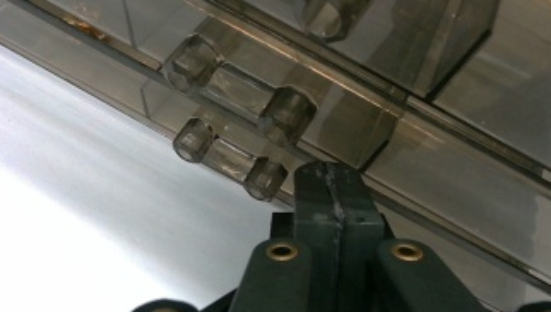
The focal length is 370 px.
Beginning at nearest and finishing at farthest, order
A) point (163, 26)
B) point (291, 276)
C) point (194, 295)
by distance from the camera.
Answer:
1. point (291, 276)
2. point (163, 26)
3. point (194, 295)

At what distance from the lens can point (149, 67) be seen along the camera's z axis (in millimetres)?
112

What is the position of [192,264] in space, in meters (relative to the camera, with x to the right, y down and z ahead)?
(-0.026, 0.035, 0.119)

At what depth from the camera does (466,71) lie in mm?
66

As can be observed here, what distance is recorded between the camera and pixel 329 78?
0.265 ft

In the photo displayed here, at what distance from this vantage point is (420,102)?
7.5cm

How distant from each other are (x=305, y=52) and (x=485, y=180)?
0.165ft

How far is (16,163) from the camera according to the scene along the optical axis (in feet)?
0.408

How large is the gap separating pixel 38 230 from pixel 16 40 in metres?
0.068

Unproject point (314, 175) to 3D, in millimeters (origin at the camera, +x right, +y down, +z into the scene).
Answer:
(9, 5, 89)

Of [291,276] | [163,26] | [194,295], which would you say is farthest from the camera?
[194,295]

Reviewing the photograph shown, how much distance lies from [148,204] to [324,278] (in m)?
0.074

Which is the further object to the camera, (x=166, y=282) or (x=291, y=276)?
(x=166, y=282)

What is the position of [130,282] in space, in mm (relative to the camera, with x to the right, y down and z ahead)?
(-44, 38, 114)

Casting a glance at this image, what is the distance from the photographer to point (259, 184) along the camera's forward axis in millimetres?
104

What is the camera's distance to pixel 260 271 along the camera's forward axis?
2.41 inches

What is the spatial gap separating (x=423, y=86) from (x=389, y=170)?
2.4 centimetres

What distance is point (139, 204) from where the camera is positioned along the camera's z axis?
12.5 cm

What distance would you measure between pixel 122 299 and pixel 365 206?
8.0 cm

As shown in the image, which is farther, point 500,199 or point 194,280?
point 194,280

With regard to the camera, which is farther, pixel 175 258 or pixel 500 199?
pixel 175 258

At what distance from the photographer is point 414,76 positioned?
0.234 feet

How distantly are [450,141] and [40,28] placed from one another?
12.6cm
